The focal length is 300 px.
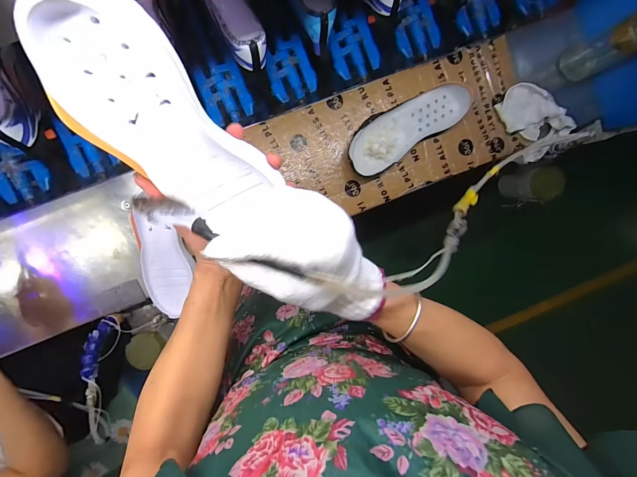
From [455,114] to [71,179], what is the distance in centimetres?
75.3

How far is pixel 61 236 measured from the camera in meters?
0.567

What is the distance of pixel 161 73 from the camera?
207 millimetres

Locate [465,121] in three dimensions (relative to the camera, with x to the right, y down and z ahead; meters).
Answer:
(0.299, -0.238, 0.607)

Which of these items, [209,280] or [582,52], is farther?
[582,52]

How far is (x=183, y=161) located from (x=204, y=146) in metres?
0.025

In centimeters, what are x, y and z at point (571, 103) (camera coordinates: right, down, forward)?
(51.6, -27.5, 60.8)

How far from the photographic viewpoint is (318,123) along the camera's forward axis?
0.582 meters

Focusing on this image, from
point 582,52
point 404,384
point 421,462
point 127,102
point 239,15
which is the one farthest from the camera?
point 582,52

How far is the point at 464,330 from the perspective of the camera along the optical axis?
305 mm

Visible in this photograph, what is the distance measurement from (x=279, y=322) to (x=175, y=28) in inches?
21.45

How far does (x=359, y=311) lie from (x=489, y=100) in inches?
22.35

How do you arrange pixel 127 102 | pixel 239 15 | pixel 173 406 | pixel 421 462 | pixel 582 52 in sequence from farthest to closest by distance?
pixel 582 52
pixel 239 15
pixel 173 406
pixel 127 102
pixel 421 462

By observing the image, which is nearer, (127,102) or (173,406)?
(127,102)

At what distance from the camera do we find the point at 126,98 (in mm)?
214

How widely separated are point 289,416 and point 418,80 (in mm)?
611

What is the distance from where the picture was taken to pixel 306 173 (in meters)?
0.589

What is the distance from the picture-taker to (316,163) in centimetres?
58.8

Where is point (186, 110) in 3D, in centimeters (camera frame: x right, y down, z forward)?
(-10.0, -9.7, 22.5)

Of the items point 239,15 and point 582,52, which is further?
point 582,52

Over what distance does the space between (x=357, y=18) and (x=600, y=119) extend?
1.803 feet

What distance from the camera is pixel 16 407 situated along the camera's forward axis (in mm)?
497

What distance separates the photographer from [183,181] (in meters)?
0.266
